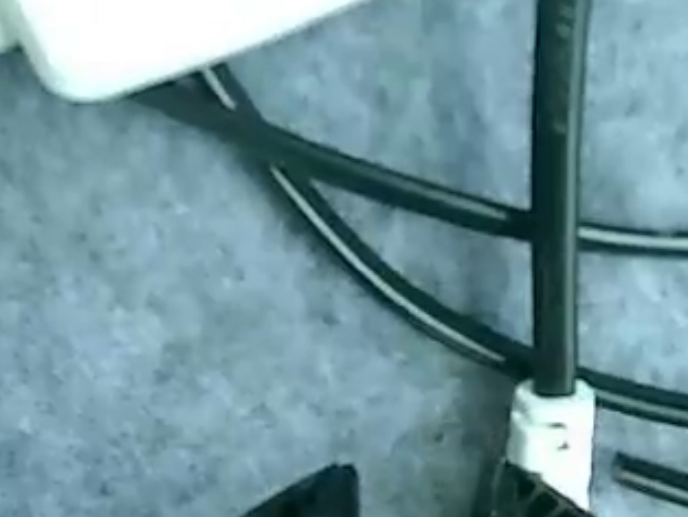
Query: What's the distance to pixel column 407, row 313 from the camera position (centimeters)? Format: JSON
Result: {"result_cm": 12}
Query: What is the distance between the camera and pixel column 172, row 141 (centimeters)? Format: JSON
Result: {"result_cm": 12}
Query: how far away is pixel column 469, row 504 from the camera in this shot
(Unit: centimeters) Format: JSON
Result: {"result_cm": 13}
